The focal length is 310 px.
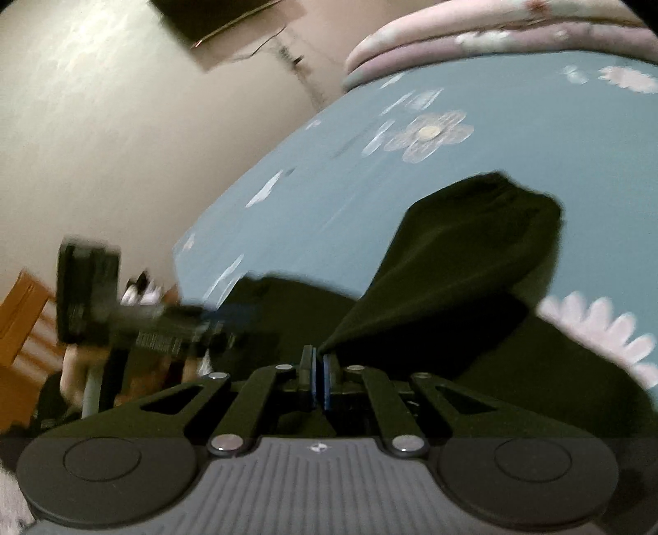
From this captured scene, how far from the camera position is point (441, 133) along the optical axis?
461mm

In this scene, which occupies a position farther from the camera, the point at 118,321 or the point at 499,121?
the point at 499,121

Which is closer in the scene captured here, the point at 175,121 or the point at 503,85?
the point at 503,85

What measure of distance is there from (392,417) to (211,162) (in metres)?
1.632

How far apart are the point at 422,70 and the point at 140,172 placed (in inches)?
52.68

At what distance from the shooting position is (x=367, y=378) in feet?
0.291

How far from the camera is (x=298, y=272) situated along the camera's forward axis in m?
0.439

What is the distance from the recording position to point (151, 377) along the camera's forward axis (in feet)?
0.755

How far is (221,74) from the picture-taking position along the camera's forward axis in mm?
1290

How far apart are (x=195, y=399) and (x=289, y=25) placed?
79.06 inches

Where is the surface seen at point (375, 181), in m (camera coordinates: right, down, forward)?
(0.090, -0.168, 0.478)

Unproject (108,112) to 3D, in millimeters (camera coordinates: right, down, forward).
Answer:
(-1060, -862, 1081)

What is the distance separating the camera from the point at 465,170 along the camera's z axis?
36.4cm

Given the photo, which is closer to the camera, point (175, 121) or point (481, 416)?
point (481, 416)

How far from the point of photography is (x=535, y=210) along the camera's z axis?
0.228 metres

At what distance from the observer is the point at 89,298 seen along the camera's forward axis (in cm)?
18.9

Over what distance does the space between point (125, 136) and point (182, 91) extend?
370 millimetres

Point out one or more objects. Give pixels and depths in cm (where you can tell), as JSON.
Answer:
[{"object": "bedsheet", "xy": [534, 148], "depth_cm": 30.7}, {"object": "dark flat rectangle", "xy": [214, 12]}, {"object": "sleeve", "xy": [464, 263]}]
